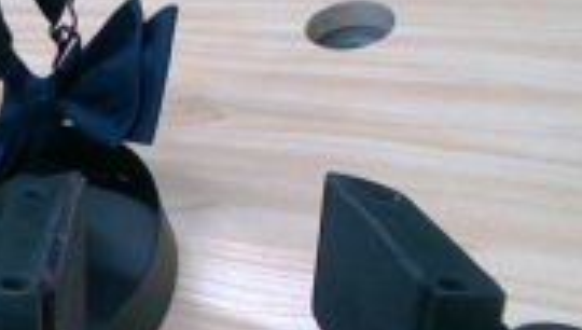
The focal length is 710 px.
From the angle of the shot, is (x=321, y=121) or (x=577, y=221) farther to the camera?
(x=321, y=121)

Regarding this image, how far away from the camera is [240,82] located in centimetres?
39.8

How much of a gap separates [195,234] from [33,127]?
9.0 centimetres

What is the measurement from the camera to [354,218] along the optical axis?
0.097 meters

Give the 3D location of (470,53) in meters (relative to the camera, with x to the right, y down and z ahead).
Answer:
(0.088, -0.056, 0.389)

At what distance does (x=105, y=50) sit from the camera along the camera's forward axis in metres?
0.244

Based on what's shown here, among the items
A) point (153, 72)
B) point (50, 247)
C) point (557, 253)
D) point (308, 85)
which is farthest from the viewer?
point (308, 85)

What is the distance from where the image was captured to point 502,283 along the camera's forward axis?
0.283 meters

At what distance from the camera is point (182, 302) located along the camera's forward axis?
0.291m

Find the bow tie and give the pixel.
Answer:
(92,88)

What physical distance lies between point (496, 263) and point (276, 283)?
0.084 metres

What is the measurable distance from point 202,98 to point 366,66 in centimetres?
8.9

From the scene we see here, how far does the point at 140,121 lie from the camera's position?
0.233 m

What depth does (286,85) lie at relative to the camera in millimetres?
391

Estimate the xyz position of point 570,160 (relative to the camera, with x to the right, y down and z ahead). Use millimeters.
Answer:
(114, -1, 325)

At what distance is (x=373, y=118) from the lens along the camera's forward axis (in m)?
0.361

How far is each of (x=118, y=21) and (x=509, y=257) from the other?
0.570ft

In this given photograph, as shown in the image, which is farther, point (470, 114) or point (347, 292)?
point (470, 114)
